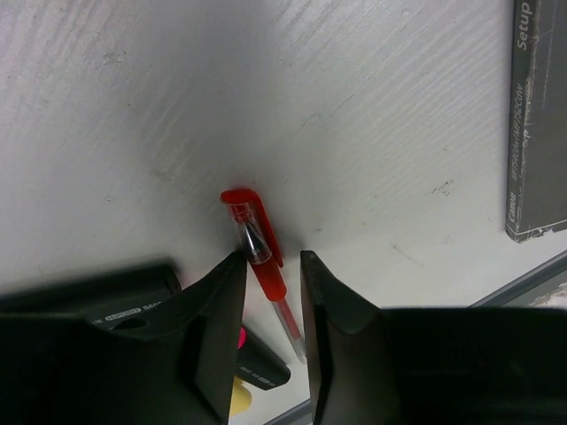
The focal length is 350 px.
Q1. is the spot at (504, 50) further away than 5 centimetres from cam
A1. Yes.

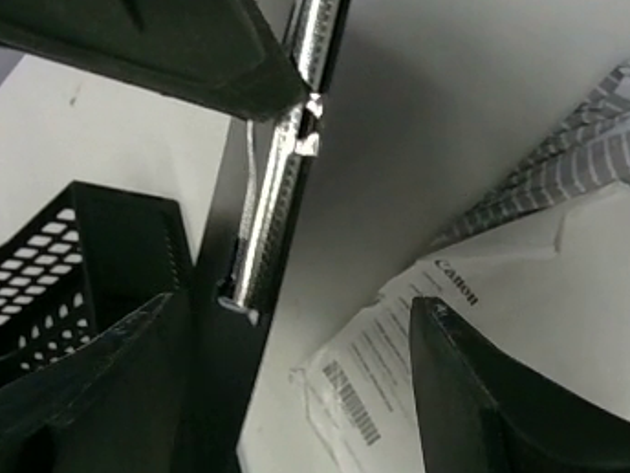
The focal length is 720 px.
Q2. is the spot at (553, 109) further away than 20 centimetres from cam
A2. Yes.

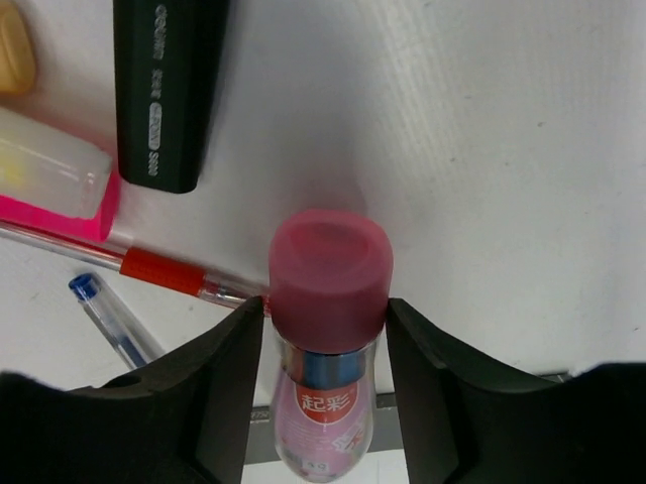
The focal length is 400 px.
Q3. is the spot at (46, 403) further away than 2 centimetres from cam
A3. Yes.

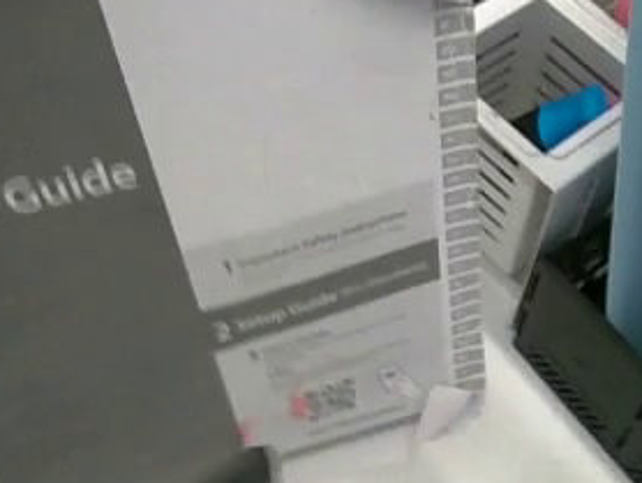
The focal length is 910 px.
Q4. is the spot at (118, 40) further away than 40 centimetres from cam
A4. No.

